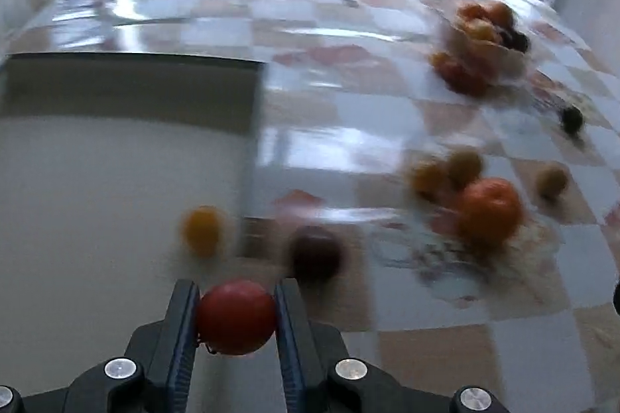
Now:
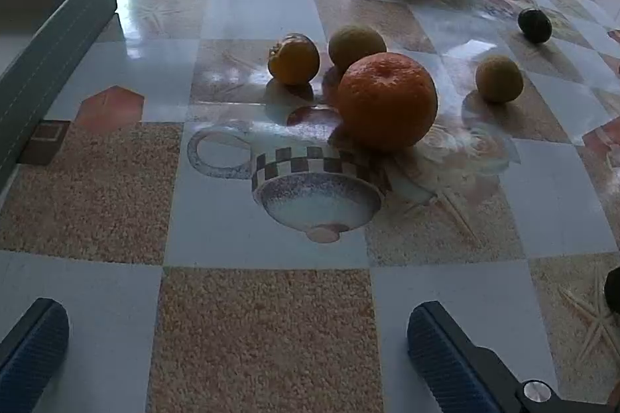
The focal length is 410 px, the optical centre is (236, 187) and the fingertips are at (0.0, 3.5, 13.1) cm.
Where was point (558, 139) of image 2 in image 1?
[589, 221]
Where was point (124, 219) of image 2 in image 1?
[340, 301]
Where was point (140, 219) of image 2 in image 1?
[350, 300]
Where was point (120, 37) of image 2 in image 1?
[276, 139]
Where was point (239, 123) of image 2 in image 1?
[397, 225]
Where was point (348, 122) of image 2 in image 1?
[466, 223]
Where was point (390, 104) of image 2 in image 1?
[499, 218]
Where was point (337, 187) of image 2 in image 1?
[464, 271]
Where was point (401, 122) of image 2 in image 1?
[504, 229]
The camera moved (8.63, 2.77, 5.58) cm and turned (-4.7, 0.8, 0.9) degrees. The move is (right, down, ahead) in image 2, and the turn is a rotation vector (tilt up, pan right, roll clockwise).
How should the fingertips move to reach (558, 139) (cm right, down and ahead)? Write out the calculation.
Match in image 1: (589, 221)
Lens distortion: too large to triangulate
Depth by eye ≈ 16.6 cm
Right of the camera ≈ 16.9 cm
Down from the camera ≈ -2.5 cm
From the fingertips = (right, down, depth) - fingertips = (16.9, -2.5, 16.6) - (0.0, 3.5, 13.1) = (16.9, -6.0, 3.5) cm
Would the fingertips close on that exact spot? no
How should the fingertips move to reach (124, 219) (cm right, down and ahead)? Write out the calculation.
Match in image 1: (340, 301)
Lens distortion: small
Without the rotation = (340, 301) rotated by (4.7, -0.8, -0.9) degrees = (334, 264)
Parallax in x = 334 - 124 = 210 px
Pixels from centre = 334 - 236 = 98 px
Depth = (focal length · move right - pixels from centre · move ahead) / parallax = (410 · 8.63 - 98 · 5.58) / 210 = (3538.3 - 546.84) / 210 = 2991.46 / 210 = 14.2 cm
Right of the camera ≈ -4.0 cm
Down from the camera ≈ 1.2 cm
From the fingertips = (right, down, depth) - fingertips = (-4.0, 1.2, 14.2) - (0.0, 3.5, 13.1) = (-4.0, -2.3, 1.1) cm
Would the fingertips close on that exact spot? no
